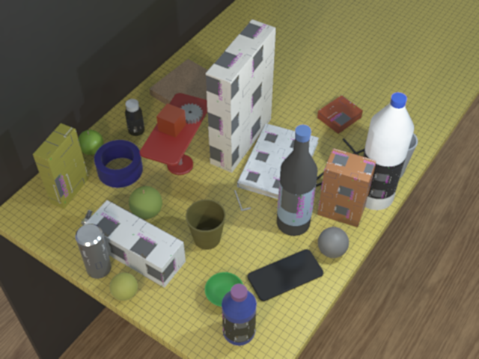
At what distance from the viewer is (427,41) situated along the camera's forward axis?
192.3 centimetres

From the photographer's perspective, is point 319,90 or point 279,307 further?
point 319,90

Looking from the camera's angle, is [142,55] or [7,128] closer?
[7,128]

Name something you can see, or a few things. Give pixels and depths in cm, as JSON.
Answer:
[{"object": "bottle", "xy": [388, 150], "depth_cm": 139.8}, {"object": "gear", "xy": [192, 113], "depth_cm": 154.3}]

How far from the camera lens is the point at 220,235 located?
1469 millimetres

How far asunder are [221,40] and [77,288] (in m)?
0.903

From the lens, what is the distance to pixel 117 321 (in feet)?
7.772

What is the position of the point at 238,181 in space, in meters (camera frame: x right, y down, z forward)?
(-0.003, 0.004, 1.586)

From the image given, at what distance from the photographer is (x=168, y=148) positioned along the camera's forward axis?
4.896 ft

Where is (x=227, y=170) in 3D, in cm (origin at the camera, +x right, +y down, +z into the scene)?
(-2.7, -2.2, 162.3)

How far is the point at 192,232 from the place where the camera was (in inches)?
56.81

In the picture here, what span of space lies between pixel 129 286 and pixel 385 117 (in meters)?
0.613

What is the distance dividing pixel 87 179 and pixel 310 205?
1.751 ft

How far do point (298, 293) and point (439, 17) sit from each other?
1016mm

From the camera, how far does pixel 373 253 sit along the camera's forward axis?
2.545 metres

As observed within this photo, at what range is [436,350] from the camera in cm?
230.4

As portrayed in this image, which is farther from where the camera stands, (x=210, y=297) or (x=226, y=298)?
(x=210, y=297)

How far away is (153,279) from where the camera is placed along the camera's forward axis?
1.433 m
